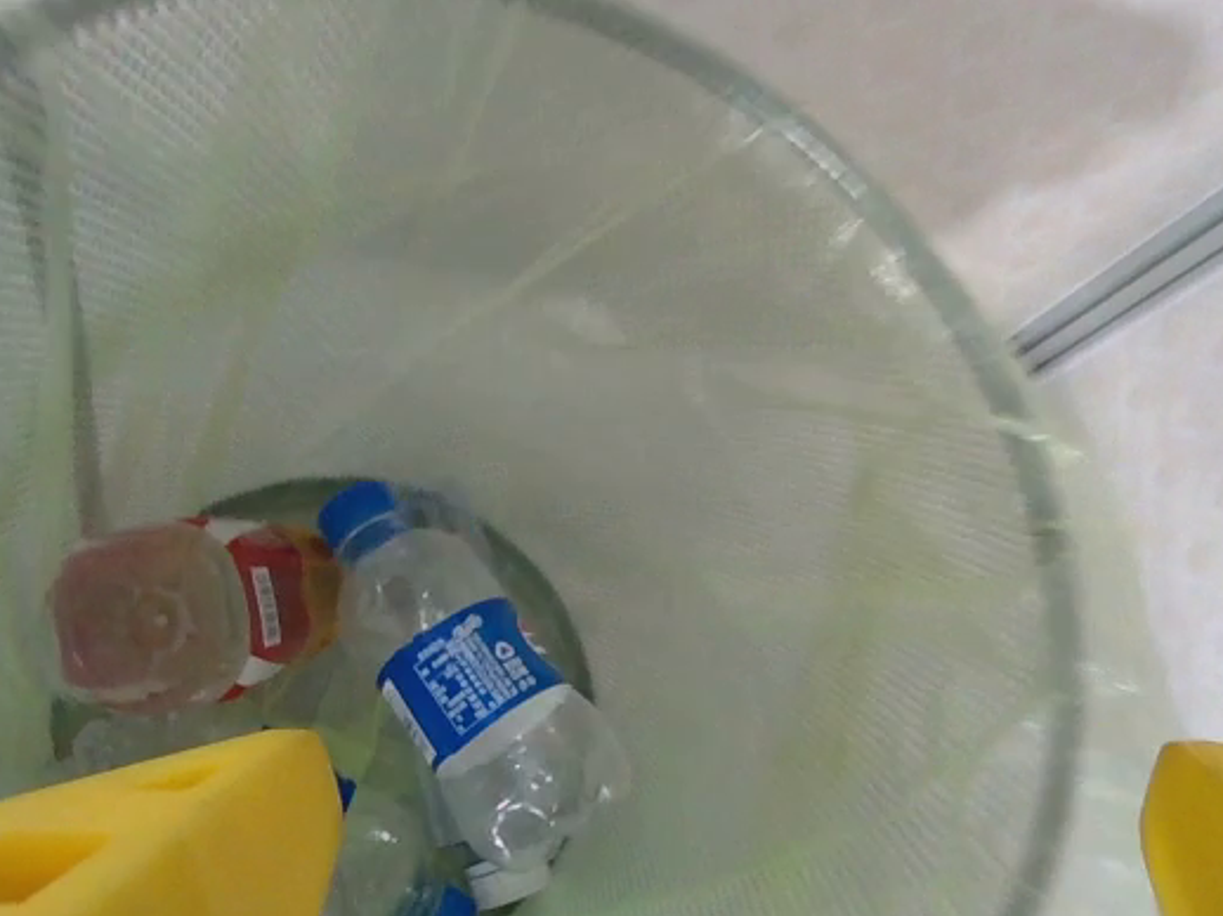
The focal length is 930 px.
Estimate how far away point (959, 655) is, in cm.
26.1
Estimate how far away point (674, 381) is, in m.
0.34
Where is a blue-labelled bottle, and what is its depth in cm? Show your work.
Pixel: (487, 725)
Edges: (393, 708), (522, 629)
Size in pixels = sqrt((522 - 393)^2 + (708 - 629)^2) = 151 px
Physical size: about 5.0 cm
Depth = focal length * physical size / size in pixels = 930 * 5.0 / 151 = 30.8 cm
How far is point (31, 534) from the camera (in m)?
0.24
